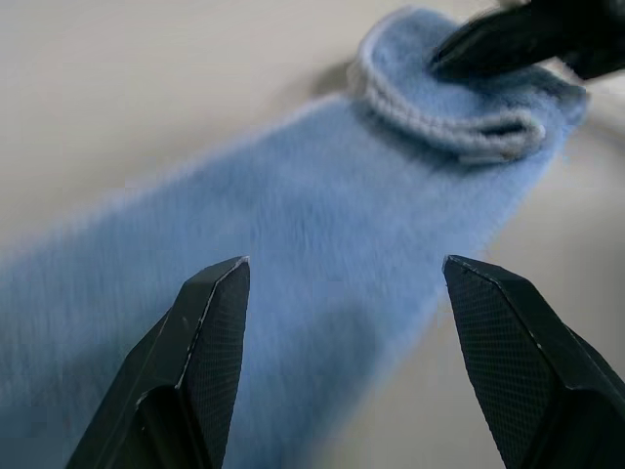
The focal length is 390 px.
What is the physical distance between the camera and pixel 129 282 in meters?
0.120

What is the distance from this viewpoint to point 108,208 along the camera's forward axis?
0.449 ft

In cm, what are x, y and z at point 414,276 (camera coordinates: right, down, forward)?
(3.8, 1.5, 14.1)

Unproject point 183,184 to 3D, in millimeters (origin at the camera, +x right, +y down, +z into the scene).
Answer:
(-51, -21, 151)

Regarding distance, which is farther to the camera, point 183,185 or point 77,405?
point 183,185

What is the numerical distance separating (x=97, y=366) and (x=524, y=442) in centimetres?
10.1

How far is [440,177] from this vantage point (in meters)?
0.180

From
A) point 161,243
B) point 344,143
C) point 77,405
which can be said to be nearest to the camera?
point 77,405

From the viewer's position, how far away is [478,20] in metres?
0.209

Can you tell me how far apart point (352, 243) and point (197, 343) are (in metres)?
0.090

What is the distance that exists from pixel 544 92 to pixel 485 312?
19.4cm

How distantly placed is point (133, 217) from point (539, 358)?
0.128 meters

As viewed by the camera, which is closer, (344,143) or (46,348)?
(46,348)

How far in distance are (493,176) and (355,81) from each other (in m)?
0.092

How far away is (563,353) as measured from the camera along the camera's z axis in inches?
2.44

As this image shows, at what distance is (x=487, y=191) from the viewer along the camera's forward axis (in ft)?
0.581

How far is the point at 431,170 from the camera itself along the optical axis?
0.181 meters

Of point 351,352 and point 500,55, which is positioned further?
point 500,55

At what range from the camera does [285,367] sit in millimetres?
111

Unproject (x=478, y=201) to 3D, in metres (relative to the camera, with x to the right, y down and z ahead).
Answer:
(0.075, -0.016, 0.173)

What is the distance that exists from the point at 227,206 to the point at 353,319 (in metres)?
0.064

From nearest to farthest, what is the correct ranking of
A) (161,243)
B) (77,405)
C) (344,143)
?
1. (77,405)
2. (161,243)
3. (344,143)

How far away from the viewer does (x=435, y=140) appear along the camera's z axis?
0.610 ft
